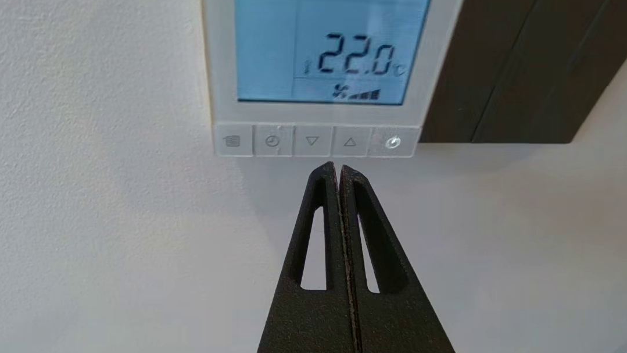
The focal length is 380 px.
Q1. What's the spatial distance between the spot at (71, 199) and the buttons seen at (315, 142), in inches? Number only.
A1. 4.7

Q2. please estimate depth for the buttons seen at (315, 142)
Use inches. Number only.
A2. 6.1

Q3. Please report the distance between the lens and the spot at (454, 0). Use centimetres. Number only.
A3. 12.7

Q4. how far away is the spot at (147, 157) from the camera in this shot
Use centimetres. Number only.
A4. 16.8

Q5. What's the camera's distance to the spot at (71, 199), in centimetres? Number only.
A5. 17.3

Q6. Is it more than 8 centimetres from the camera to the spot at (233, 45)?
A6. yes

